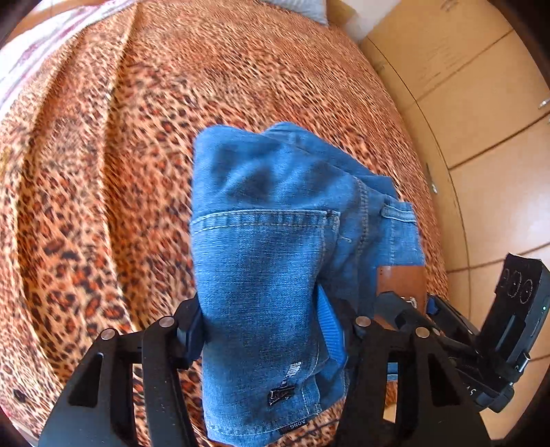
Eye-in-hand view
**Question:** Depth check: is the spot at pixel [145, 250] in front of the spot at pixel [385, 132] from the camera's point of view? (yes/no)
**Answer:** yes

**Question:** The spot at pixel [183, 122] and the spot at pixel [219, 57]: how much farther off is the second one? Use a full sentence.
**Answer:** Along the optical axis, the spot at pixel [219, 57] is offset behind the spot at pixel [183, 122] by 2.7 in.

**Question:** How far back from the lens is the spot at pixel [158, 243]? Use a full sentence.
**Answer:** In this image, the depth of the spot at pixel [158, 243] is roughly 8.5 in.

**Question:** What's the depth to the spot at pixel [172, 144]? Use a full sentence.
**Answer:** The spot at pixel [172, 144] lies at roughly 10.0 in from the camera.

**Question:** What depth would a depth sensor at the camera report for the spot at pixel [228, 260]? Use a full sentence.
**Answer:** The spot at pixel [228, 260] appears at a camera distance of 4.6 in.

